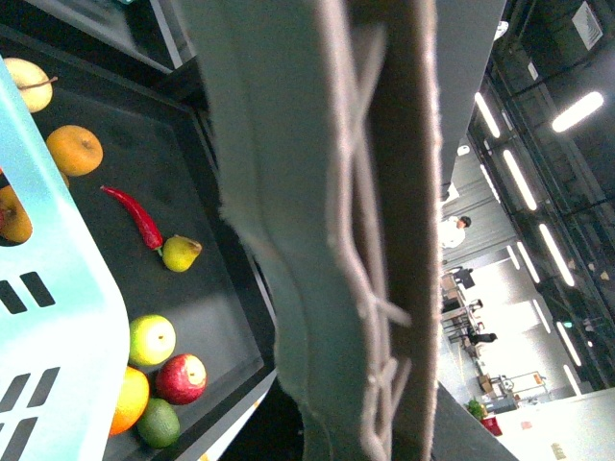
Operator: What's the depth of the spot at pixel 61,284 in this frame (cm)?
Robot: The estimated depth of the spot at pixel 61,284 from the camera is 20.9 centimeters.
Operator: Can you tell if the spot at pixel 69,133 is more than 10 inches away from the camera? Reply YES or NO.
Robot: YES
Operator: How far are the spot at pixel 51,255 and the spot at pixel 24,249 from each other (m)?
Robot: The distance from the spot at pixel 51,255 to the spot at pixel 24,249 is 0.022 meters.
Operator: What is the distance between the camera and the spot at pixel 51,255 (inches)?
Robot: From the viewpoint of this photo, the spot at pixel 51,255 is 8.1 inches away.
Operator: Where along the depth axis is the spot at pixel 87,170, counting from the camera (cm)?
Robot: The spot at pixel 87,170 is at a depth of 59.5 centimeters.
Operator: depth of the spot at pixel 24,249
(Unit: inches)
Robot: From where the picture was taken, the spot at pixel 24,249 is about 8.4 inches away.
